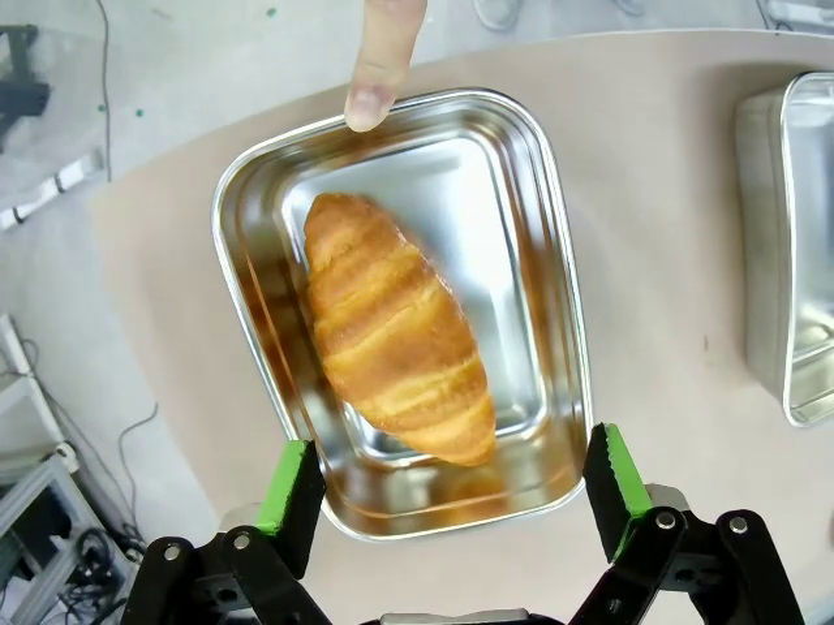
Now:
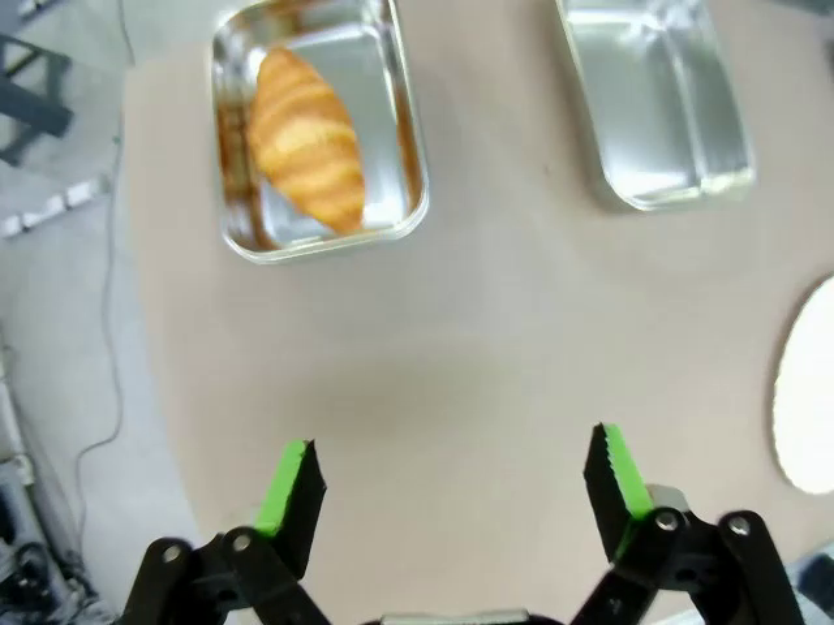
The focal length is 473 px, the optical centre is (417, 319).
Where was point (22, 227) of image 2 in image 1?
[17, 219]
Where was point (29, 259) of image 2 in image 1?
[32, 250]
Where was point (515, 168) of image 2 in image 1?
[670, 343]
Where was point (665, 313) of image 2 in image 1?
[779, 459]
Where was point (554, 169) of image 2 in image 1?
[712, 338]
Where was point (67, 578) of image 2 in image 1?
[125, 551]
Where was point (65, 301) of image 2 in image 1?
[79, 288]
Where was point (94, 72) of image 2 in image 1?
[65, 37]
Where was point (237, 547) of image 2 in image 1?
on the gripper
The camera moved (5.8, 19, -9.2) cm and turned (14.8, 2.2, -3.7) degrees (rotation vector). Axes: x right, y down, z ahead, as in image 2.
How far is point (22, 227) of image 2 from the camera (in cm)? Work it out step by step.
Same point in image 1: (17, 219)
Lens distortion: too large to triangulate
Depth ≈ 114.8 cm
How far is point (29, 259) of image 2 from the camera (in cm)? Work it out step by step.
Same point in image 1: (32, 250)
Lens distortion: too large to triangulate
Depth ≈ 118.1 cm
